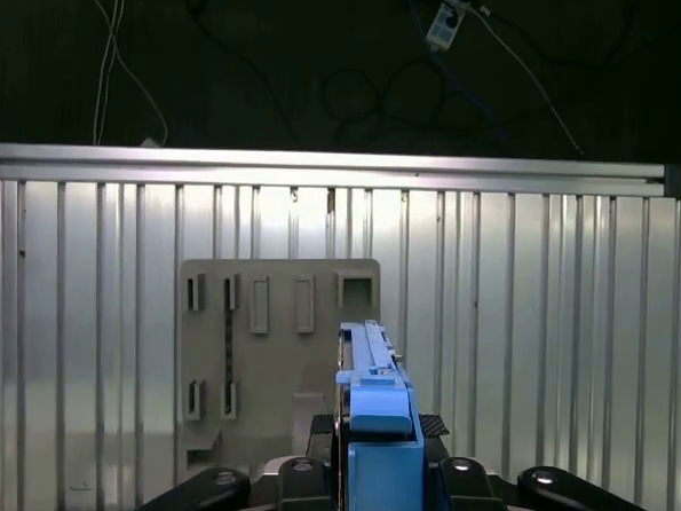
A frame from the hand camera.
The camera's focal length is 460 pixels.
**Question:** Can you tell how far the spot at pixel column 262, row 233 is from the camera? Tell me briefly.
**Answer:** 48.5 centimeters.

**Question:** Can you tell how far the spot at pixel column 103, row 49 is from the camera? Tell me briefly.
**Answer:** 129.0 centimeters.

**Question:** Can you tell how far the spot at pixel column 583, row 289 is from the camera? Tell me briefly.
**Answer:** 51.0 centimeters.

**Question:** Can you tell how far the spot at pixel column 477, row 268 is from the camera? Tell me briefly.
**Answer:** 50.3 centimeters.

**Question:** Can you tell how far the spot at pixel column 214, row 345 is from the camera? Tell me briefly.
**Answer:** 47.2 centimeters.

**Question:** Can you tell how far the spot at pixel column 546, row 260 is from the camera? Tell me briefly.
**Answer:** 50.8 centimeters.

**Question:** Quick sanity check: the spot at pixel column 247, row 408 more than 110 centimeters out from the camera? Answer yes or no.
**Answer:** No.

